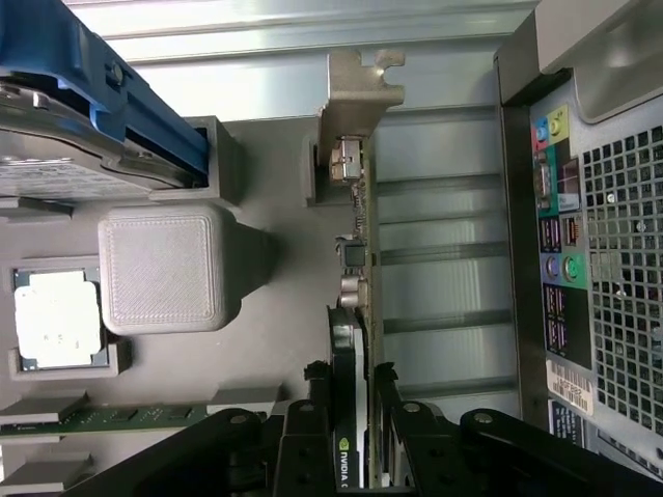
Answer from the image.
closest to lens, the spot at pixel x=642, y=327 or the spot at pixel x=279, y=68: the spot at pixel x=642, y=327
Euclidean distance the spot at pixel x=642, y=327 to the spot at pixel x=279, y=68: 21 centimeters
the spot at pixel x=549, y=341 distance from lens: 22 centimeters
